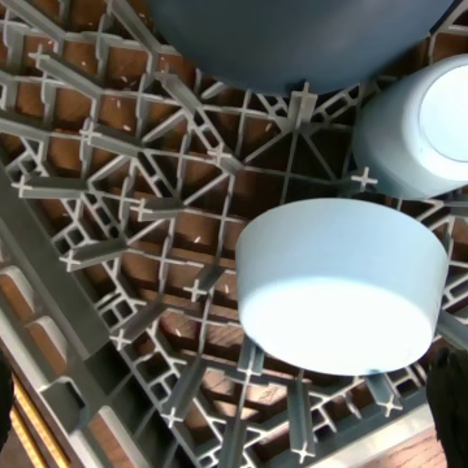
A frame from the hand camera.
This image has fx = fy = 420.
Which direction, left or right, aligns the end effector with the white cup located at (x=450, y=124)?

Right

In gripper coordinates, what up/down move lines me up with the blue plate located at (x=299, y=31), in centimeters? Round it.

7 cm up

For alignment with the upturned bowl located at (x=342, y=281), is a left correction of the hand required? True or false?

False

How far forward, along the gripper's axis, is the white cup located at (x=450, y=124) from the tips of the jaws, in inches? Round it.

5 in

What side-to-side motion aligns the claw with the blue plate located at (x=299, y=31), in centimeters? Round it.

4 cm to the right

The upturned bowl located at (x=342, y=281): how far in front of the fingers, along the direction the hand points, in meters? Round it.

0.09 m

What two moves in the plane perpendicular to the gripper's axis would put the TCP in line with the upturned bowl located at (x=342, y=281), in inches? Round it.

2 in to the right and 1 in down

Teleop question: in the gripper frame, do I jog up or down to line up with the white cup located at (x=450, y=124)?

Up

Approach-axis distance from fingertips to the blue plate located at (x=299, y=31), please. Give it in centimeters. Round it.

15 cm

